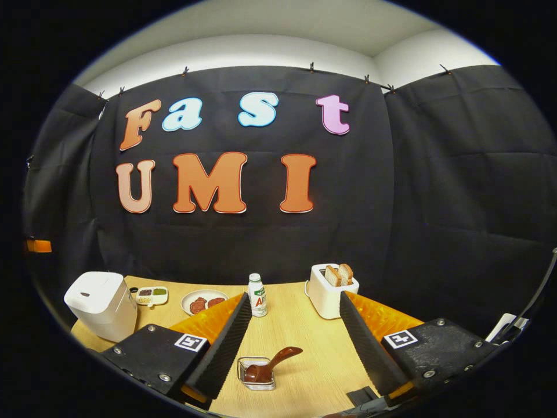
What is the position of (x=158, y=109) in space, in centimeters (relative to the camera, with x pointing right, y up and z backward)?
(-70.6, 64.1, -75.0)

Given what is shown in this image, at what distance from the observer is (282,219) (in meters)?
0.906

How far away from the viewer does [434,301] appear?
1.806ft

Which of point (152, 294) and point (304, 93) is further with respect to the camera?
point (304, 93)

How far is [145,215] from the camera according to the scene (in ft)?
2.714

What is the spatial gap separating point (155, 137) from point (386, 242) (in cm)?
149.4

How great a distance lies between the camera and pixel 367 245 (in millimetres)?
966

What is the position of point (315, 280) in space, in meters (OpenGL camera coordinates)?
(0.126, -0.286, -0.602)

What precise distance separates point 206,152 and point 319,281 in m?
0.799

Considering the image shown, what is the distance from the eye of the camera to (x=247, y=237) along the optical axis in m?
0.899

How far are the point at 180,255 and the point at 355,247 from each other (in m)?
0.962

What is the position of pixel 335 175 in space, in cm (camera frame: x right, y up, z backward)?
(28.4, 19.7, -90.2)

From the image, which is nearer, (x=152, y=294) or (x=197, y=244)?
(x=152, y=294)

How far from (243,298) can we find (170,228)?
89.5cm

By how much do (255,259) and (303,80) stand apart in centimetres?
114.9

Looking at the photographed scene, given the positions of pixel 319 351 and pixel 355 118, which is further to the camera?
pixel 355 118

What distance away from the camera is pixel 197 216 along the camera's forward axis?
860 mm

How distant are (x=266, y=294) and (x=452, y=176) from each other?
1.021m

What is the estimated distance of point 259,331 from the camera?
46.4 centimetres

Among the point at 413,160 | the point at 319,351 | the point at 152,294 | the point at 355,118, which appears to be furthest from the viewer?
the point at 355,118

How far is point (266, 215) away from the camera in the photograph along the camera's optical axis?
2.934 feet

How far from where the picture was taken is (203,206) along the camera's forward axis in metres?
0.854

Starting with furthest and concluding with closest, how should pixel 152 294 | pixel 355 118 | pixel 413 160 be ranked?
1. pixel 355 118
2. pixel 413 160
3. pixel 152 294
